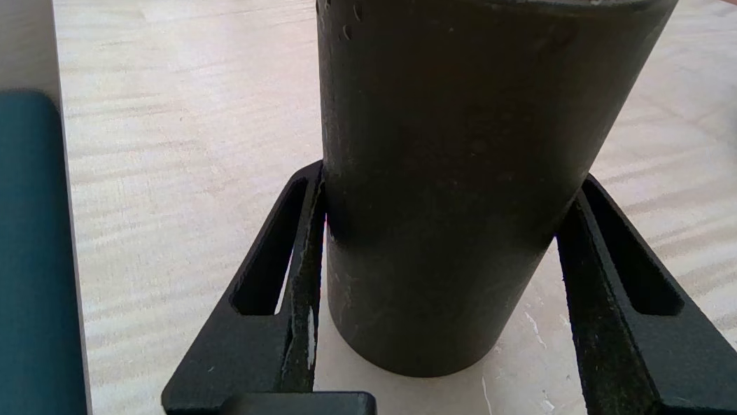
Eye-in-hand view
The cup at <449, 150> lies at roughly 7.7 cm from the camera.
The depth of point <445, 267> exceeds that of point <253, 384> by 2.9 cm.
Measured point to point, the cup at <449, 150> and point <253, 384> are 4.9 cm apart.
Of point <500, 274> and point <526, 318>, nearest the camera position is point <500, 274>.
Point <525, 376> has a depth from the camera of 13.0 cm.
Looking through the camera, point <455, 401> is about 12.8 cm away.
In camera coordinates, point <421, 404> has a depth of 12.7 cm.
